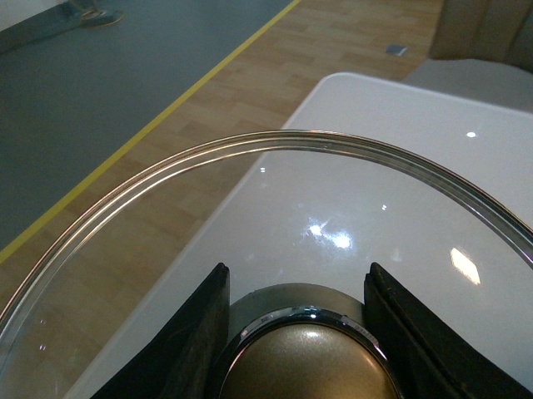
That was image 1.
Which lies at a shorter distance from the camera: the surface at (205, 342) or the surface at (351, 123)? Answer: the surface at (205, 342)
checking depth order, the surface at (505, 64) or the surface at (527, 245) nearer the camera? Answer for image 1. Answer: the surface at (527, 245)
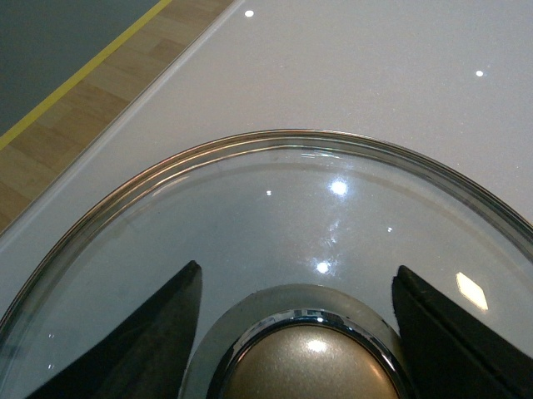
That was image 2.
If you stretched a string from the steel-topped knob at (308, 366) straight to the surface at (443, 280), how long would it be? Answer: 4.0 in
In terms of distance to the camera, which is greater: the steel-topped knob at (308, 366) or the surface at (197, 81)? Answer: the surface at (197, 81)
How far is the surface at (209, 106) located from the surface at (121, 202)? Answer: 3.1 in
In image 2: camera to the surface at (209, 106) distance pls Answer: 8.1 in
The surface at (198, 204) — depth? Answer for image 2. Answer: 6.7 in
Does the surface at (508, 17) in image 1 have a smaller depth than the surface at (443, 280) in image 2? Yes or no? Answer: no
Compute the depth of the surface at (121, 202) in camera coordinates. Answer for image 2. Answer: 6.8 in
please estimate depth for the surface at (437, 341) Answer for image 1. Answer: 2.7 in
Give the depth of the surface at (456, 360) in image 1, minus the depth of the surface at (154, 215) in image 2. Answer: -4.1 in
